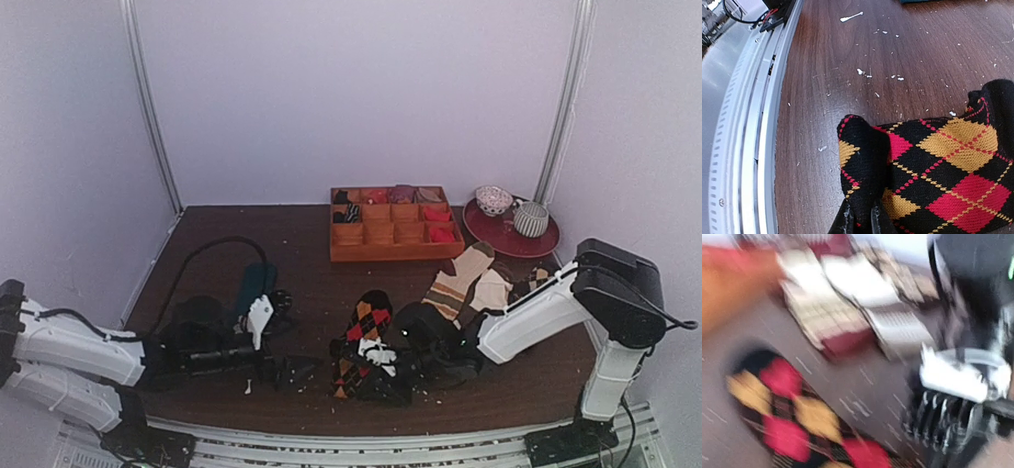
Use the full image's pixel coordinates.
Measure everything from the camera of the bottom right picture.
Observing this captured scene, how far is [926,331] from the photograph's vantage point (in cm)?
41.8

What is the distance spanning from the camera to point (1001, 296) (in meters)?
0.170

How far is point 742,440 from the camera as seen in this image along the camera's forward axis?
0.835 feet

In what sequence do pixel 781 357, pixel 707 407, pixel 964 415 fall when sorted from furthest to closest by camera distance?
pixel 781 357, pixel 707 407, pixel 964 415

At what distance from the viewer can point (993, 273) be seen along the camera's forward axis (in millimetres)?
154

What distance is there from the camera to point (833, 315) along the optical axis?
16.63 inches

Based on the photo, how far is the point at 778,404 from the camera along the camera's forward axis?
27.6 centimetres

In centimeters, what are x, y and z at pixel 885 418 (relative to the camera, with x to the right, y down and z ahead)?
(2.9, 7.1, 29.5)

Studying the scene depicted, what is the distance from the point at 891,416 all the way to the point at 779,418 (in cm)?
11.7

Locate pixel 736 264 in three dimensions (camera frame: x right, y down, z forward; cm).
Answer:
(-21.8, -15.8, 47.2)

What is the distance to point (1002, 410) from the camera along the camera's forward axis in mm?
184

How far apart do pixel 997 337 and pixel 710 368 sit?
318 mm

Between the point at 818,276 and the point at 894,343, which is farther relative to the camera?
the point at 818,276

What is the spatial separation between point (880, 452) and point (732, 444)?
0.465 feet

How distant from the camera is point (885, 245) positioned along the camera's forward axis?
2.500 feet

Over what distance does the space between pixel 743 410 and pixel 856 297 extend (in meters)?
0.276

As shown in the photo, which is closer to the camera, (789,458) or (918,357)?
(789,458)
